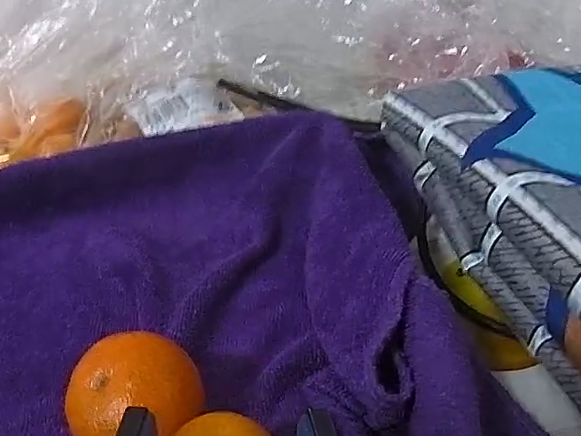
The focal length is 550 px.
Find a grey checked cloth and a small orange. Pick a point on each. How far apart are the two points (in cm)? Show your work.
Grey checked cloth: pixel (537, 240), depth: about 14.3 cm
Small orange: pixel (134, 369), depth: about 14.7 cm
Gap across the image: about 12.3 cm
Depth gap = 14.7 - 14.3 = 0.4 cm
Total distance = sqrt(gap across the image^2 + depth gap^2) = sqrt(12.3^2 + 0.4^2) = 12.3 cm
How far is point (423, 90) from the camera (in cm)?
20.9
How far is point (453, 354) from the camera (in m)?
0.13
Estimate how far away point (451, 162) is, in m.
0.18
